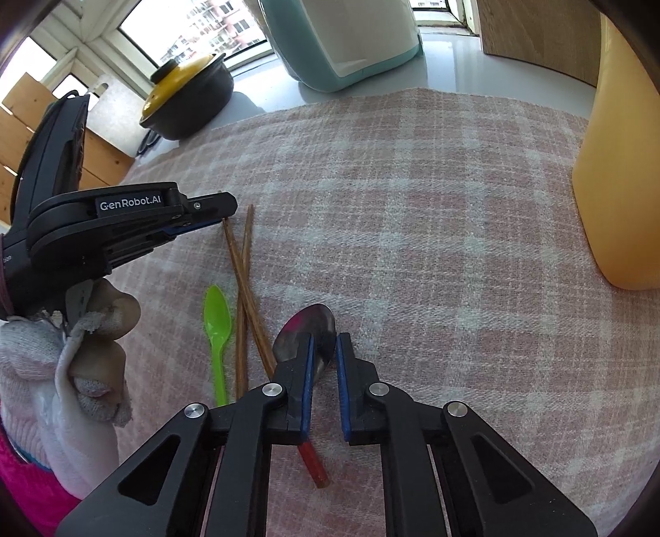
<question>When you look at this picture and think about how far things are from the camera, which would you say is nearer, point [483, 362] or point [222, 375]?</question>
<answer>Point [483, 362].</answer>
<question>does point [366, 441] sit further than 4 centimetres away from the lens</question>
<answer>Yep.</answer>
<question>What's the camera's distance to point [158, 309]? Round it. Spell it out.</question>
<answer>Twenty centimetres.</answer>
